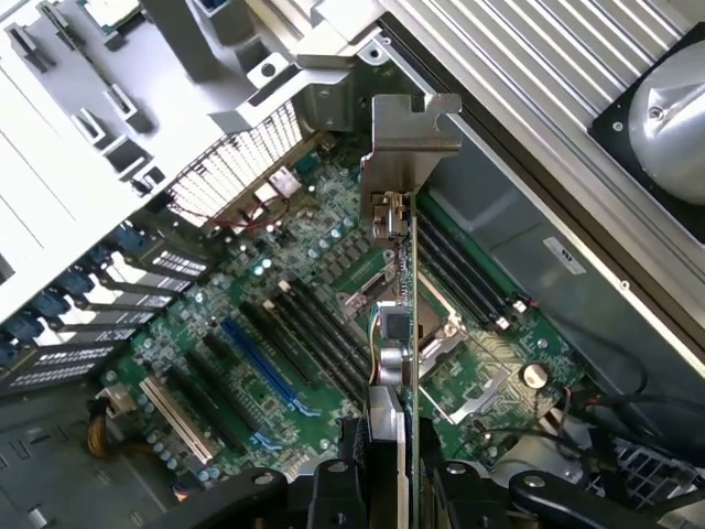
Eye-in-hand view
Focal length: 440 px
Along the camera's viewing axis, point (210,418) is 36.5 centimeters out.
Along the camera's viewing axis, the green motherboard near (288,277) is 38.1 centimeters out.
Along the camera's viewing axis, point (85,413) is 33.9 centimeters out.
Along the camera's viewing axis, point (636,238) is 40.4 centimeters out.
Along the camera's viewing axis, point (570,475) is 36.7 centimeters out.
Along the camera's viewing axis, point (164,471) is 36.2 centimeters out.
